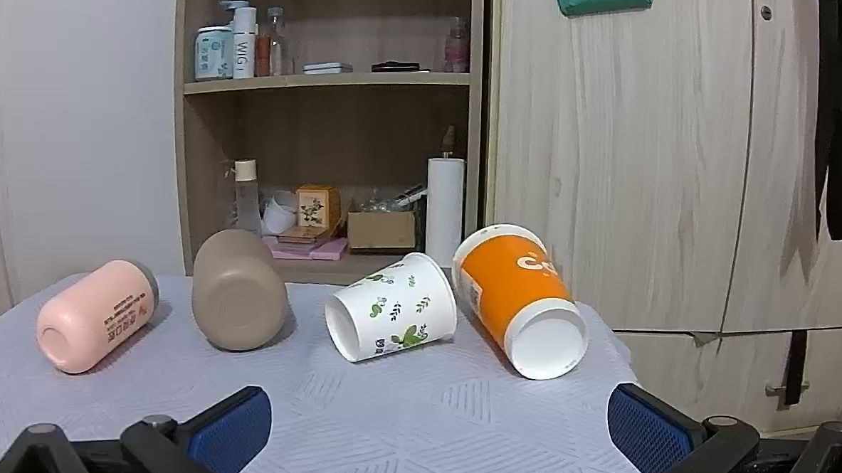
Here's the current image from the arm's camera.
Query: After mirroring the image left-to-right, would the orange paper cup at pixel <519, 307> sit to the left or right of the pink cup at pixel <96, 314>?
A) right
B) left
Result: B
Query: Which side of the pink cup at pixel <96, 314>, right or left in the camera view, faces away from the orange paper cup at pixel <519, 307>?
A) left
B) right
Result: A
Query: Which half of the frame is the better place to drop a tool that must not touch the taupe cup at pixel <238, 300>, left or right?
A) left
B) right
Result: B
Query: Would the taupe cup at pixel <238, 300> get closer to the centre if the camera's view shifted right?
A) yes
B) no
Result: B
